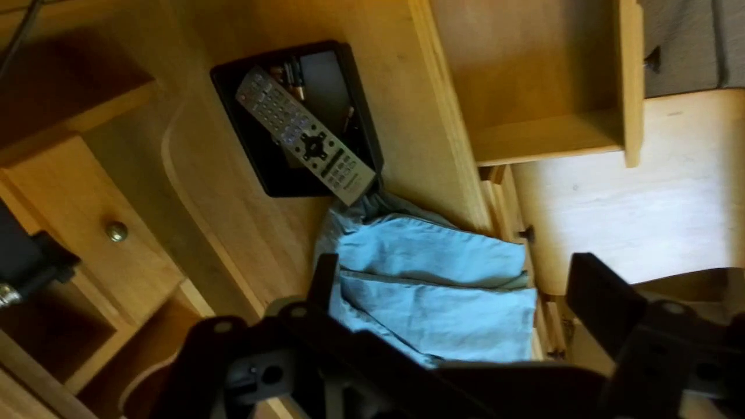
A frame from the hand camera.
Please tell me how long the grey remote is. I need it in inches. approx. 7.5 inches
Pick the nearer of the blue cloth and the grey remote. the grey remote
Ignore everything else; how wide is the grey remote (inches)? approx. 1.9 inches
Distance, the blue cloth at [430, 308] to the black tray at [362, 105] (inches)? approx. 11.5 inches
